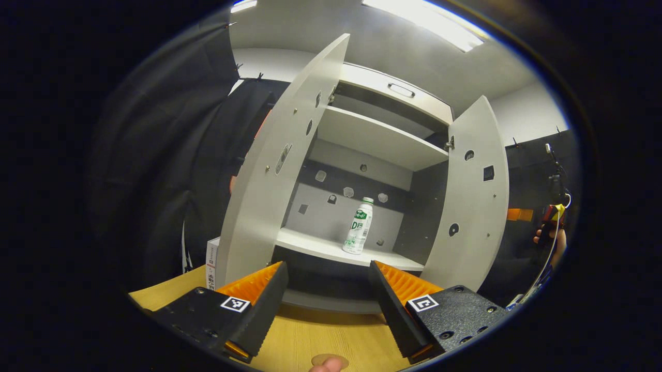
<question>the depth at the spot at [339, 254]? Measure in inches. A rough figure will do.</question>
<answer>roughly 16 in</answer>
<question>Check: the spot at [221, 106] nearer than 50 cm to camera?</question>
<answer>no</answer>
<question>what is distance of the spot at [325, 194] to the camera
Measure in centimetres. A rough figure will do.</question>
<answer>roughly 69 cm</answer>
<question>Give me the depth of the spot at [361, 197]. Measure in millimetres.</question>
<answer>roughly 703 mm</answer>
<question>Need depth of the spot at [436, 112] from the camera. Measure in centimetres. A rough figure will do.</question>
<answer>roughly 48 cm</answer>
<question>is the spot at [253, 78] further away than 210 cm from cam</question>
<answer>no</answer>
